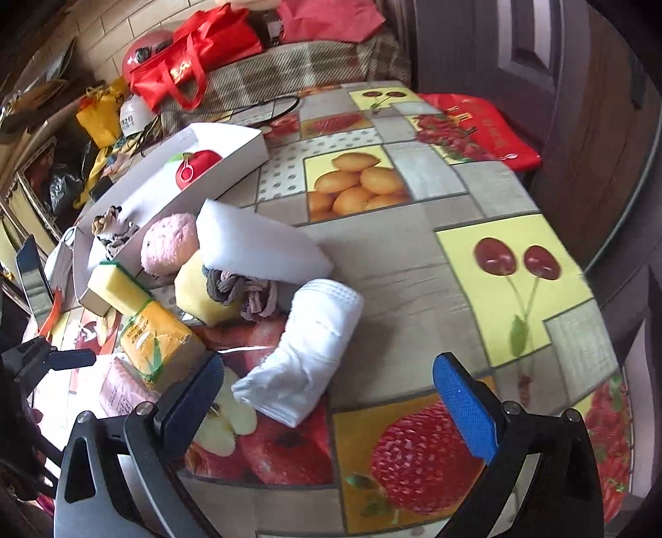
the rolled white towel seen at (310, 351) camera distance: 13.0 cm
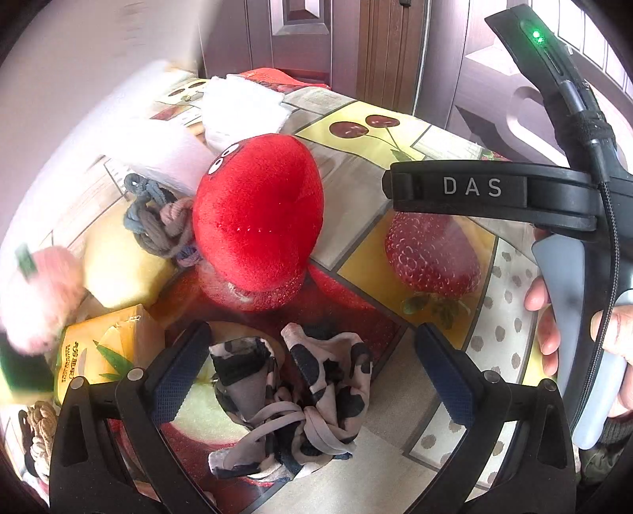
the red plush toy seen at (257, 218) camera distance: 8.0 cm
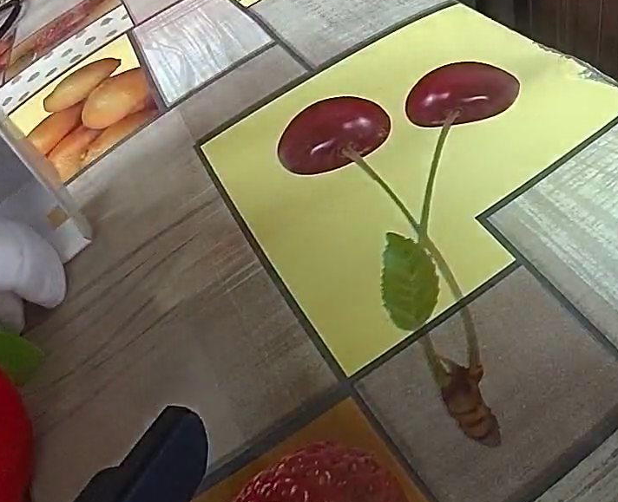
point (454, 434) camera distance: 11.0 cm
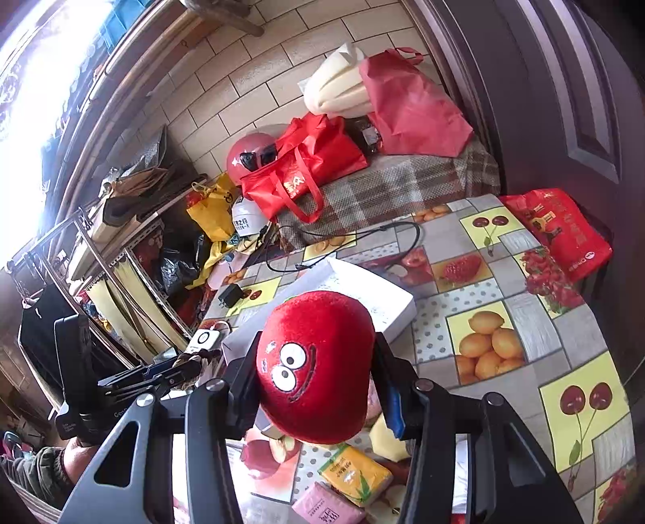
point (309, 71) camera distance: 75.2 cm
